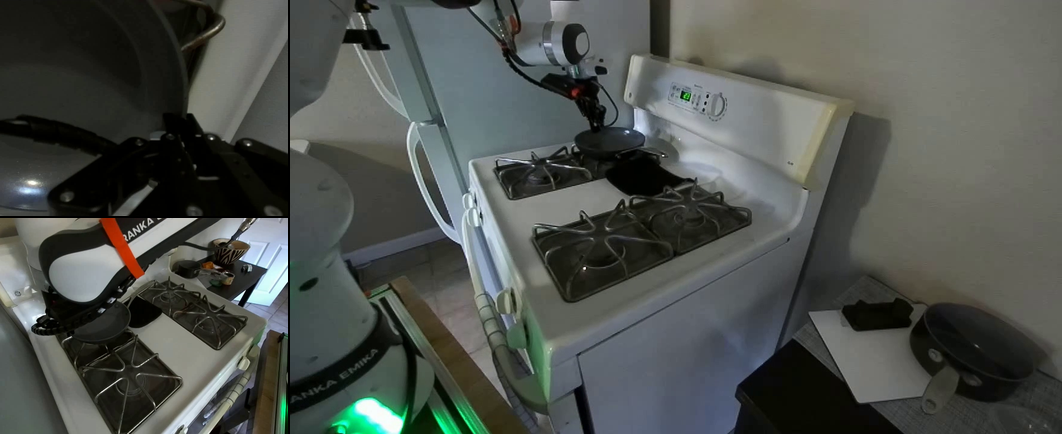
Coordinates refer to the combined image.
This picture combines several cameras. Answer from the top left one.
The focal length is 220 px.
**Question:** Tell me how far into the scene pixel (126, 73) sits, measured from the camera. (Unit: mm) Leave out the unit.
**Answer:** 174

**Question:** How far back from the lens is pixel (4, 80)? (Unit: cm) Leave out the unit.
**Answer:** 18.2

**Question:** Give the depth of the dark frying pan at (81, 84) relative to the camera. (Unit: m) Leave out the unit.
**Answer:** 0.185

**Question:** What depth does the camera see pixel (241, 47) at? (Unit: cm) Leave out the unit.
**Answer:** 21.8

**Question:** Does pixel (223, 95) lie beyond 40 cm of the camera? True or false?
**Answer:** false

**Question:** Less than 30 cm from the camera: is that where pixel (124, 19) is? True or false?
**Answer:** true

